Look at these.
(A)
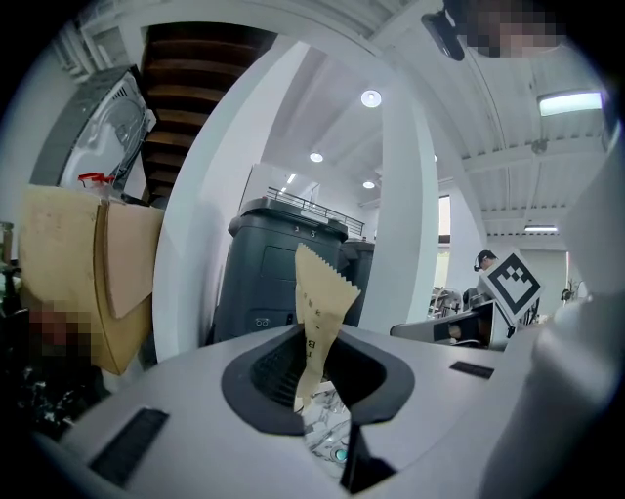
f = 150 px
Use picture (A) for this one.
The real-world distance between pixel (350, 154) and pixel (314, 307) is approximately six hundred seventeen centimetres.
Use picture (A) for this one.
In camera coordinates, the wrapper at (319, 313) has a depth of nine centimetres.
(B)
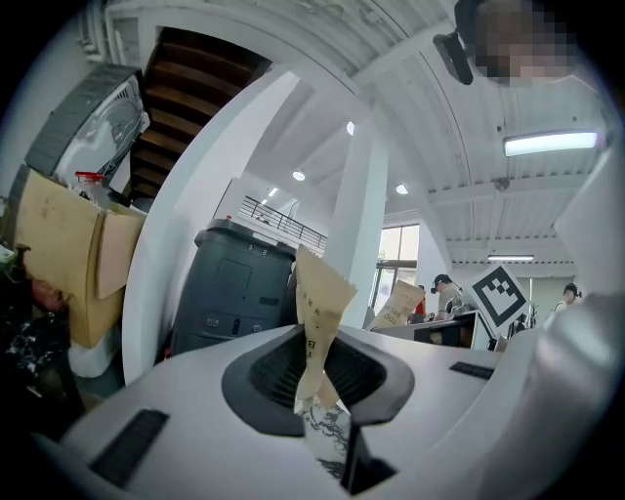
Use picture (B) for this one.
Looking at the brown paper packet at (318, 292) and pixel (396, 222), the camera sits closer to the brown paper packet at (318, 292).
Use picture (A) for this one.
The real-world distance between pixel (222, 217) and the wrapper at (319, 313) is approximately ninety-six centimetres.
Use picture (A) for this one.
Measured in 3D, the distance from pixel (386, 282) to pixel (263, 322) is fifty-five centimetres.
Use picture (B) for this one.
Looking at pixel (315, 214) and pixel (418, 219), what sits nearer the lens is pixel (418, 219).
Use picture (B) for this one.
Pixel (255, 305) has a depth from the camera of seventy-one centimetres.
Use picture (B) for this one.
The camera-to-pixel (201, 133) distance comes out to forty-seven centimetres.
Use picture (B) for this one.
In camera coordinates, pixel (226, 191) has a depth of one hundred sixty-six centimetres.
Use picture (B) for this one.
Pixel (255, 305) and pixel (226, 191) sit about one hundred sixty-three centimetres from each other.
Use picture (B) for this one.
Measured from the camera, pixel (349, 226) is seventy-six centimetres away.
